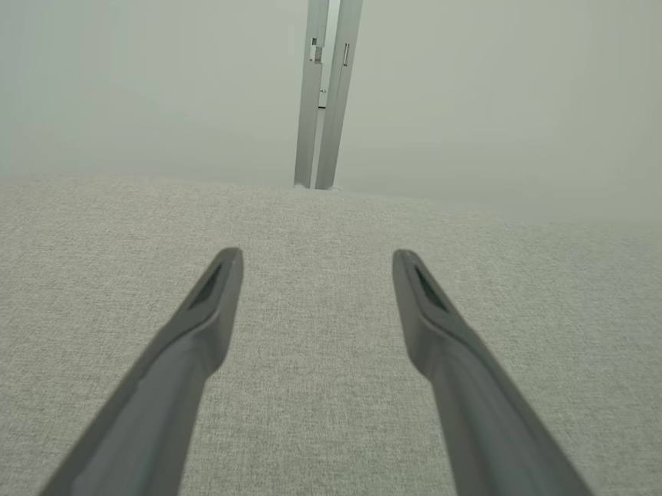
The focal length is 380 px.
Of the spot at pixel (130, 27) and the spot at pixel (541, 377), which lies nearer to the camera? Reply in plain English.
Between the spot at pixel (130, 27) and the spot at pixel (541, 377), the one that comes first in depth is the spot at pixel (541, 377).
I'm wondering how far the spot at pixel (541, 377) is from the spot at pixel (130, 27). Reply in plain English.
Going straight from the spot at pixel (130, 27) to the spot at pixel (541, 377) covers 70.5 cm.
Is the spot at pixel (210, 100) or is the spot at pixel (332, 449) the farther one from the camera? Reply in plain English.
Of the pair the spot at pixel (210, 100) and the spot at pixel (332, 449), the one farther out is the spot at pixel (210, 100).
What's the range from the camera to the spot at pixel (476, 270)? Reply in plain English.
The range from the camera to the spot at pixel (476, 270) is 32.7 cm.
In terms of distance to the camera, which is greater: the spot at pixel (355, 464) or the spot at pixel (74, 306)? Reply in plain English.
Between the spot at pixel (355, 464) and the spot at pixel (74, 306), the one lying at greater depth is the spot at pixel (74, 306).
